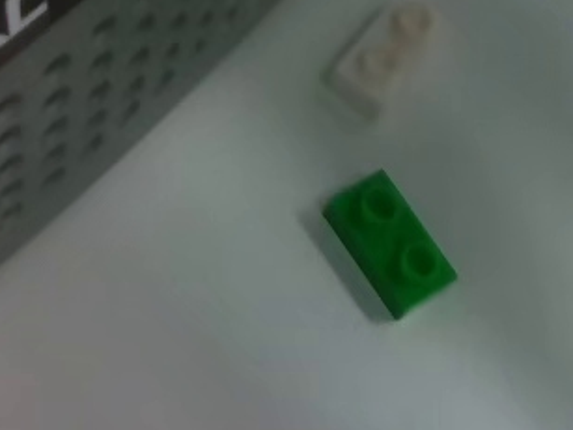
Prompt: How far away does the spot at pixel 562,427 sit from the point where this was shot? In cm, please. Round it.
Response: roughly 26cm

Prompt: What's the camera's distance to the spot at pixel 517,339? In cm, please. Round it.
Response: roughly 26cm

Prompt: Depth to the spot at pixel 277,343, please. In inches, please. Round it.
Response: roughly 10in

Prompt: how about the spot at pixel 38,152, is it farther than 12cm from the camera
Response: yep

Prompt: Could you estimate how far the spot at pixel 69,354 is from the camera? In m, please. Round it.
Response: roughly 0.24m

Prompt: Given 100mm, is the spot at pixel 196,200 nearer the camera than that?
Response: nope

